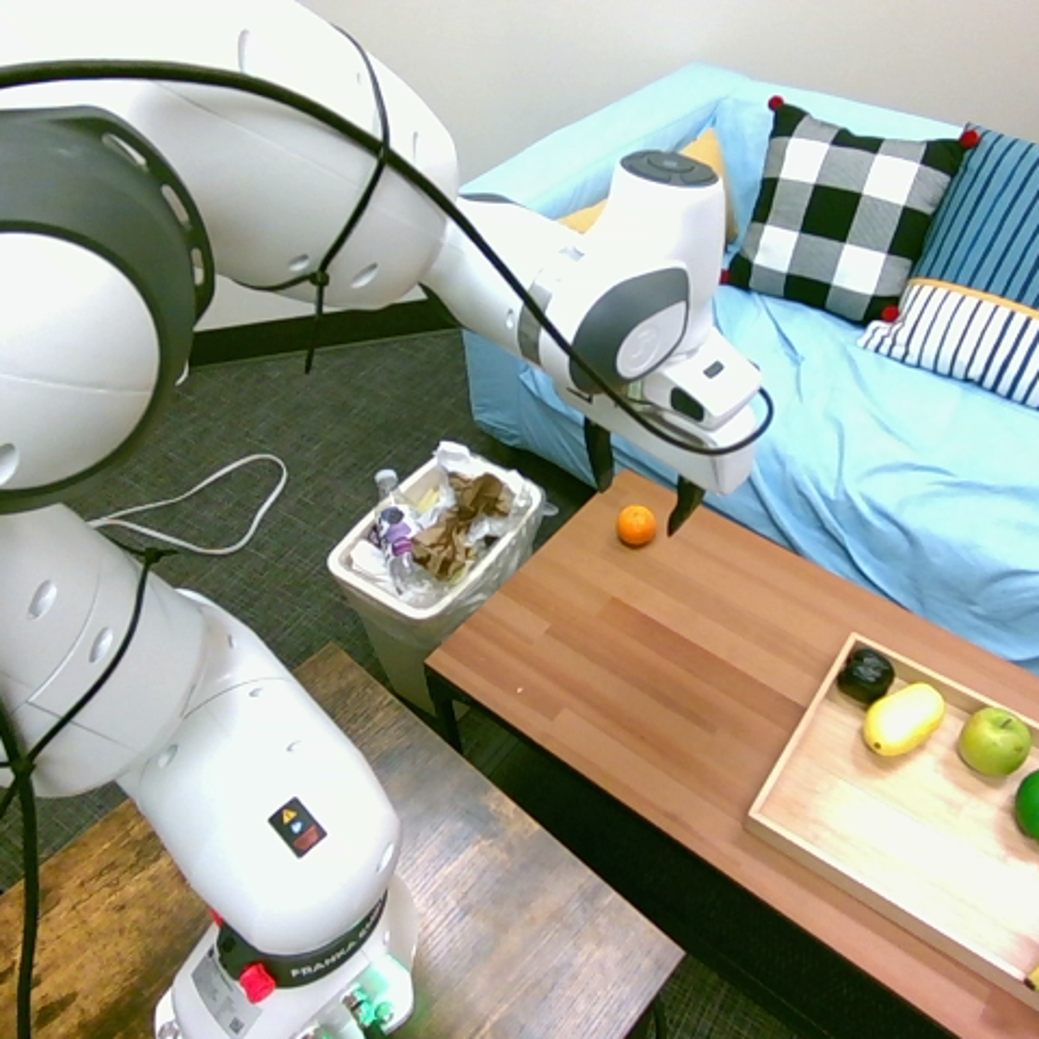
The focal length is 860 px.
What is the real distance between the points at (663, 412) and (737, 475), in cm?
8.1
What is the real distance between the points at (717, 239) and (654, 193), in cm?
6.6
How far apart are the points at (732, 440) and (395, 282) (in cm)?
36.7
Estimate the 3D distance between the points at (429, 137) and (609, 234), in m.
0.234
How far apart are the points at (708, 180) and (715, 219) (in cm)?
2.8
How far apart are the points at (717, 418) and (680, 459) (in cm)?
8.1
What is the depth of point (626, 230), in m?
0.576
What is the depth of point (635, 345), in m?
0.582
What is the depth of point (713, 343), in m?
0.694
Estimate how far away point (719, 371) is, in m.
0.680
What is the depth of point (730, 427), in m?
0.687
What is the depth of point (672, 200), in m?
0.578
